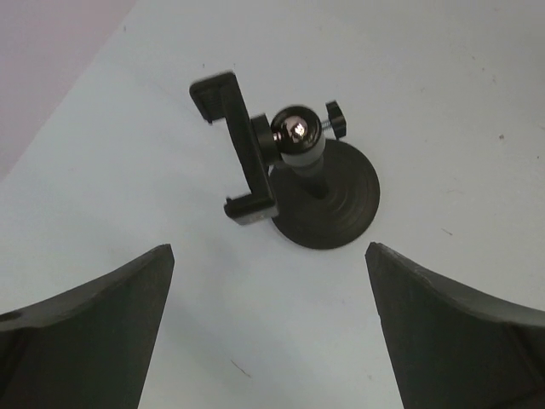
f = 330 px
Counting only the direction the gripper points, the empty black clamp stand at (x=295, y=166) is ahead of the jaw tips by 6 cm.
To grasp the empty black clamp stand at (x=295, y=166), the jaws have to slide right.
